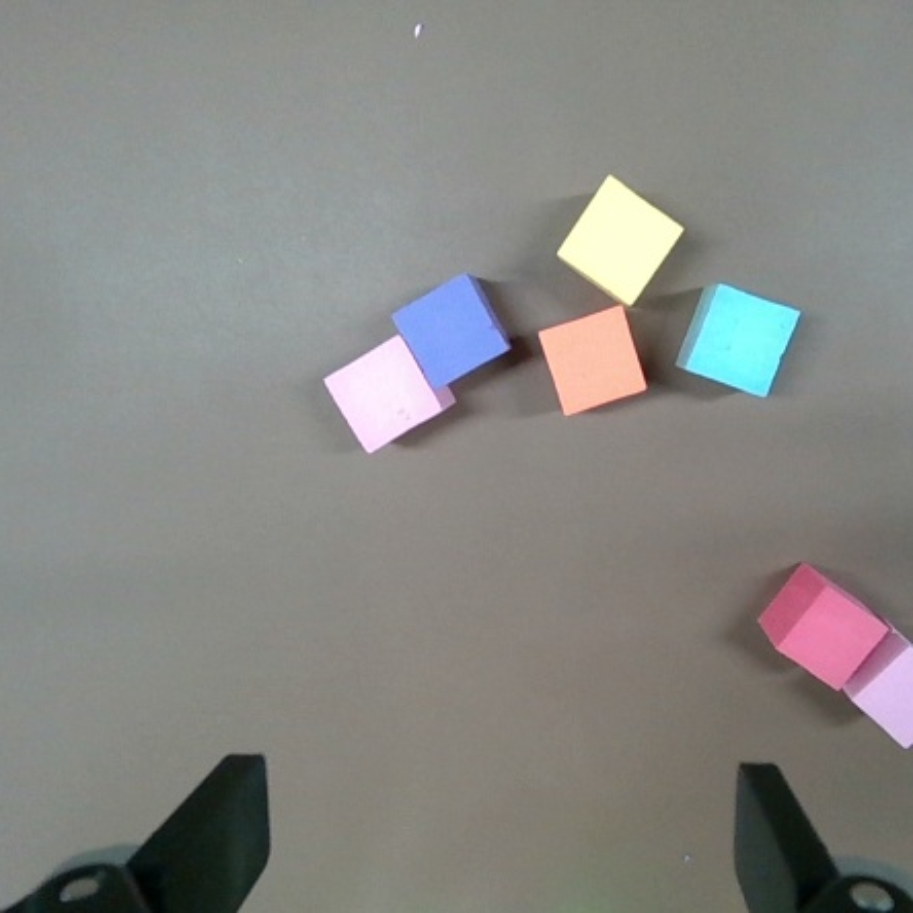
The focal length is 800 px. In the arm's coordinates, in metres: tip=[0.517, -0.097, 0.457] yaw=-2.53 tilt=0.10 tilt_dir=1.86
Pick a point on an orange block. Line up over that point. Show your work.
Orange block: at (591, 350)
Where the gripper would land: (558, 475)
Error right in the picture ≈ 0.026 m
Error up in the picture ≈ 0.094 m
Picture right, in the arm's axes = (cos(yaw), sin(yaw)) = (cos(-2.53), sin(-2.53)) = (-0.819, -0.574)
Picture up, in the arm's axes = (-sin(yaw), cos(yaw)) = (0.574, -0.819)
Move = error right × picture right + error up × picture up = 0.026 × (-0.819, -0.574) + 0.094 × (0.574, -0.819) = (0.033, -0.092) m
Target = tip + move = (0.517, -0.097) + (0.033, -0.092) = (0.550, -0.189) m
Length of the move = √(0.033² + (-0.092)²) = 0.098 m
Lined up to begin with (within 0.02 m)? 0.098 ≥ 0.02, so no
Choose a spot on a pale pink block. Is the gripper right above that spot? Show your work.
Pale pink block: at (385, 395)
Where the gripper would land: (558, 475)
Error right in the picture ≈ -0.117 m
Error up in the picture ≈ 0.066 m
Picture right, in the arm's axes = (cos(yaw), sin(yaw)) = (cos(-2.53), sin(-2.53)) = (-0.819, -0.574)
Picture up, in the arm's axes = (-sin(yaw), cos(yaw)) = (0.574, -0.819)
Move = error right × picture right + error up × picture up = -0.117 × (-0.819, -0.574) + 0.066 × (0.574, -0.819) = (0.134, 0.013) m
Target = tip + move = (0.517, -0.097) + (0.134, 0.013) = (0.651, -0.084) m
Length of the move = √(0.134² + 0.013²) = 0.135 m
Lined up (within 0.02 m)? 0.135 ≥ 0.02, so no
